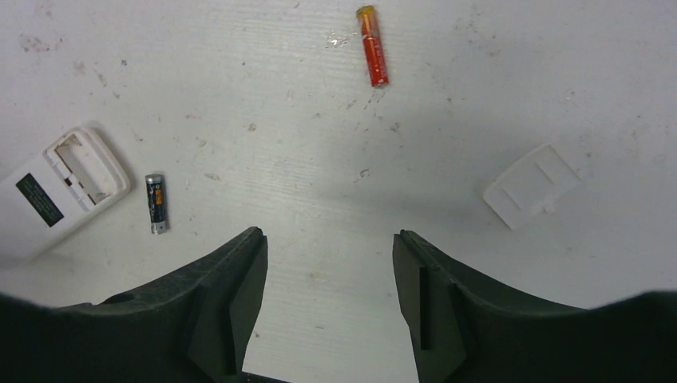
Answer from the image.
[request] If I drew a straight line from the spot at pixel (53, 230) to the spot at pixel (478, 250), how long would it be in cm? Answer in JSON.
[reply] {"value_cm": 29.3}
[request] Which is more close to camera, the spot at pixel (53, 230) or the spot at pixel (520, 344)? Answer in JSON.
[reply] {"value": "spot at pixel (520, 344)"}
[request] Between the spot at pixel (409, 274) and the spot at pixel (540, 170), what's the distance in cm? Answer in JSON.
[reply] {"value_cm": 13.6}
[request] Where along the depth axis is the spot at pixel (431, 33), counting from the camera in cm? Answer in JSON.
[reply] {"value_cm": 19.4}
